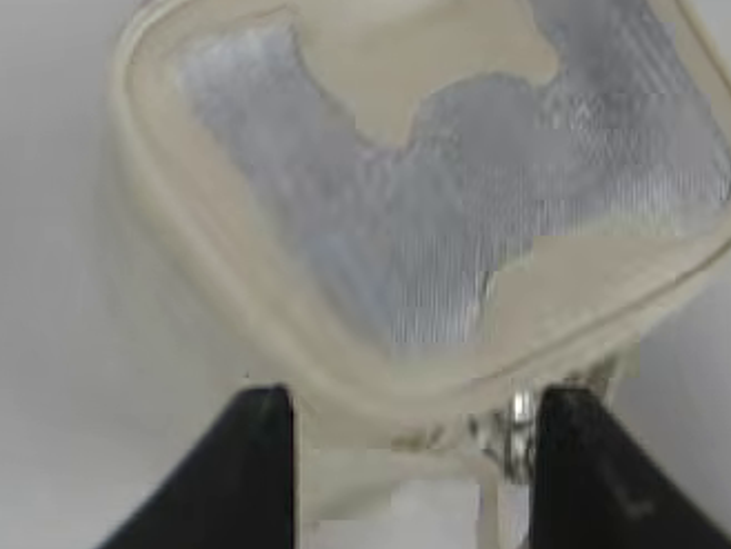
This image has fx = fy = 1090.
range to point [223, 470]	9.8 cm.
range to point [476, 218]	27.0 cm.
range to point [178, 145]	26.2 cm.
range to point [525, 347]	26.1 cm.
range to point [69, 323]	38.9 cm.
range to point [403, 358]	25.4 cm.
